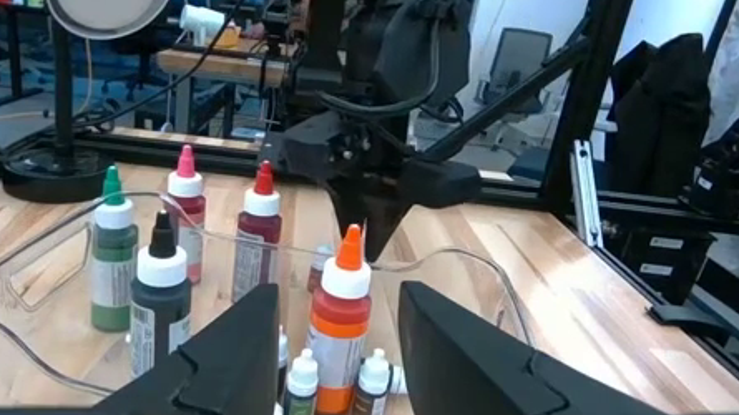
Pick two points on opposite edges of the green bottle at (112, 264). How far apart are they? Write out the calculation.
True size ≈ 11.9 cm
Edge pixels: (109, 331), (117, 169)
Apparent size = sqrt((117 - 109)^2 + (331 - 169)^2) = 162 px
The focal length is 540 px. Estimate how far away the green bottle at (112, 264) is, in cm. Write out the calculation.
Distance = focal length * true size / apparent size = 540 * 11.9 / 162 = 39.7 cm
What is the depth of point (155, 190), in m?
0.68
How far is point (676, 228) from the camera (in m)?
0.79
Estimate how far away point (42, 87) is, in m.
4.37
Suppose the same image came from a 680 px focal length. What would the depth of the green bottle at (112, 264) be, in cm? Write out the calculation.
Distance = focal length * true size / apparent size = 680 * 11.9 / 162 = 50.0 cm
